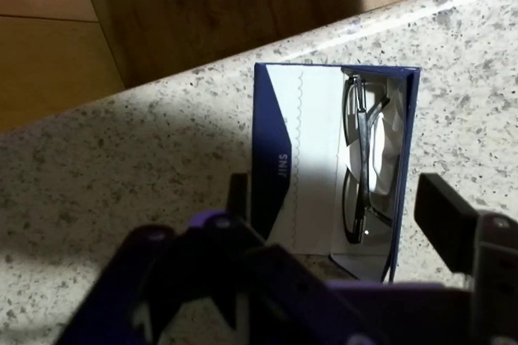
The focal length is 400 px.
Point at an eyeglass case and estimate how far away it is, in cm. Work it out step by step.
Location: (294, 217)
Endpoints: (329, 255), (337, 66)
Size in the image = sqrt((337 - 329)^2 + (255 - 66)^2) = 189 px
Physical size ≈ 16.6 cm
Depth = focal length * physical size / size in the image = 400 * 16.6 / 189 = 35.1 cm
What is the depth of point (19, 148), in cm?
35.8
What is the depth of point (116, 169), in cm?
35.7
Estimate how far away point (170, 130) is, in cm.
34.3
